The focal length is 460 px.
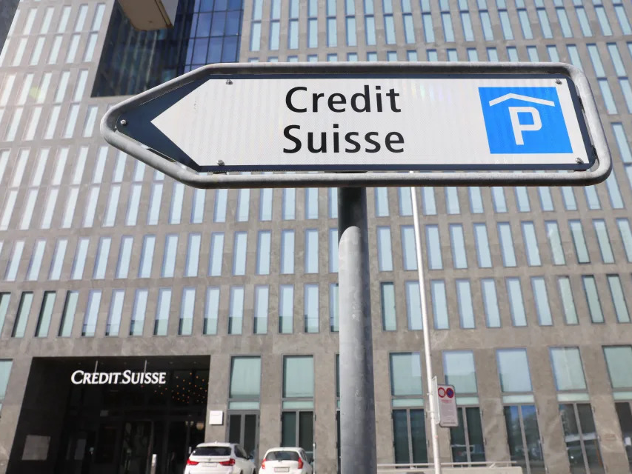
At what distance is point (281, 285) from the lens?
29589 mm

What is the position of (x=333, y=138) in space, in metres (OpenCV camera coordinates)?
(0.06, -0.37, 1.72)

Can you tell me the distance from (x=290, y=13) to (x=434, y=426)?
3542cm

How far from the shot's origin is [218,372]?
27819 millimetres

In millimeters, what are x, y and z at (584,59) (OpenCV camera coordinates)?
(20183, -13347, 34064)

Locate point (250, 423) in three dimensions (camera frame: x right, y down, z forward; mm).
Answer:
(-3786, 10744, 26750)

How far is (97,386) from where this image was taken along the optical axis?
32.3m

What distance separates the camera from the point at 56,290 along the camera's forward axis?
30452 mm

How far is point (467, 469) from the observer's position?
18091 mm

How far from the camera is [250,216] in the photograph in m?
31.7

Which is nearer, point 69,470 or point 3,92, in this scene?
point 69,470

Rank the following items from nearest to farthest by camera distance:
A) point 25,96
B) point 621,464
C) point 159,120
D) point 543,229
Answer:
point 159,120 → point 621,464 → point 543,229 → point 25,96

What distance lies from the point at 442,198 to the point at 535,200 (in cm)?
604

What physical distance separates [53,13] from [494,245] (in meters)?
40.8

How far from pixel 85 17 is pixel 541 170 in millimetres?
47140

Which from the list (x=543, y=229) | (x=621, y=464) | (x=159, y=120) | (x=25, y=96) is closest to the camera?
(x=159, y=120)

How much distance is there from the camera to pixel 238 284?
29823mm

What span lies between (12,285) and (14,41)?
21.4m

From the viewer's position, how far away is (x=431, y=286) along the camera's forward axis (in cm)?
2880

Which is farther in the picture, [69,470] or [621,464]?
[69,470]

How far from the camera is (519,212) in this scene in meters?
30.2

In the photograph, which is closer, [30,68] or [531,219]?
[531,219]

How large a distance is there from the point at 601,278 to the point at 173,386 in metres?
28.4
